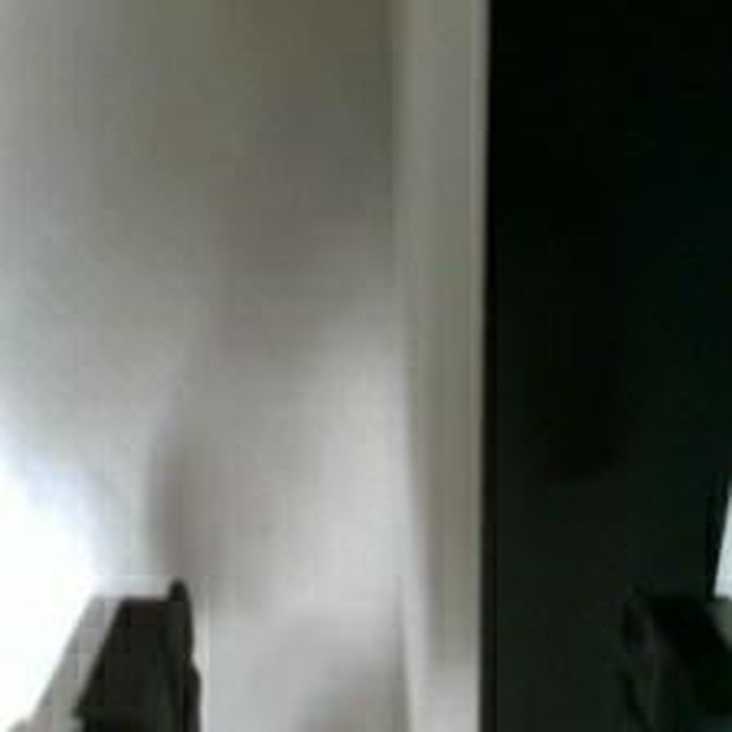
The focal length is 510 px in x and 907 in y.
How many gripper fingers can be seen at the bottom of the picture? Two gripper fingers can be seen.
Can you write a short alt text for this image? A blurry close-up from a gripper camera shows a pale grey surface on the left and a very dark area on the right.
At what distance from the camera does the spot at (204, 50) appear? approximately 8.7cm
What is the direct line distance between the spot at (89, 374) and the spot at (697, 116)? approximately 11.8cm
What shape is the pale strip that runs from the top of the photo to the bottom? long, narrow and straight
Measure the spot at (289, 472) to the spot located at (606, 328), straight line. approximately 6.7cm
